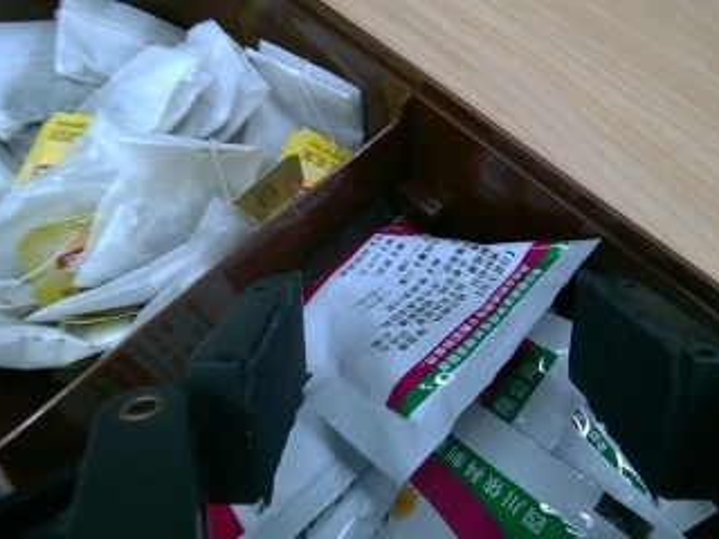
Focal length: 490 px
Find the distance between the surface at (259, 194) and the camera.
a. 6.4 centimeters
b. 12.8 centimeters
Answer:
b
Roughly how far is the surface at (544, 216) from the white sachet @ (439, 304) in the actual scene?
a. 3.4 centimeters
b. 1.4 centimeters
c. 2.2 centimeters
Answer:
a
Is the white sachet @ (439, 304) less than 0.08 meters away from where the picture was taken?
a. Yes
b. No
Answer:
b
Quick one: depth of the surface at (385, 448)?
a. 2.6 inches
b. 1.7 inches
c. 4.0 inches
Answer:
c
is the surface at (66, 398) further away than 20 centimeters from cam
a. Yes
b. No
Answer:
b
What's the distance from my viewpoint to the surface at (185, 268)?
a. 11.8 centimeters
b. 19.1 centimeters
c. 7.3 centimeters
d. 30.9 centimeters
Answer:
a
